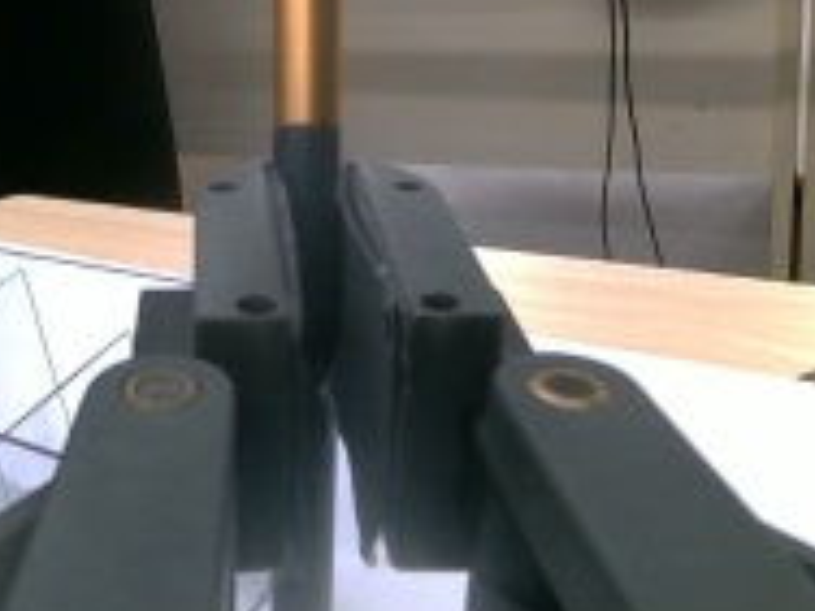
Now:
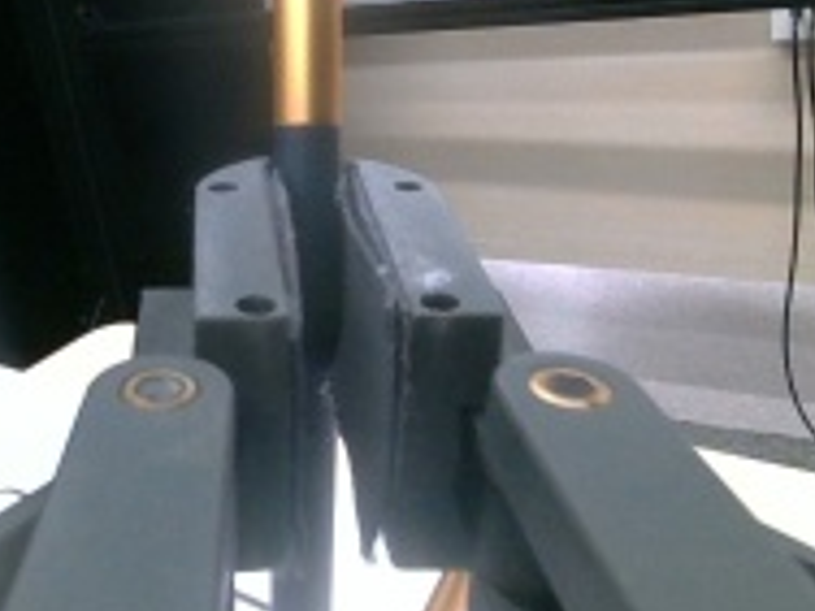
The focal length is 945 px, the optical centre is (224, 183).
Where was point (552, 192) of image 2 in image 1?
[408, 98]
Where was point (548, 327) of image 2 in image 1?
hidden
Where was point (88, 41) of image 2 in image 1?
out of view
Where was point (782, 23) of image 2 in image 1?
out of view
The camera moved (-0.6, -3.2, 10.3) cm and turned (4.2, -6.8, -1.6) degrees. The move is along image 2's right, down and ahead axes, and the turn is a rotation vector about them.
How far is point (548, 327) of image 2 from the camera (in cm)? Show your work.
In image 1: hidden, so can't triangulate
Estimated depth ≈ 154.9 cm
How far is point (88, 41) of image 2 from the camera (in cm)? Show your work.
In image 1: out of view, so can't triangulate
Estimated depth ≈ 143.3 cm
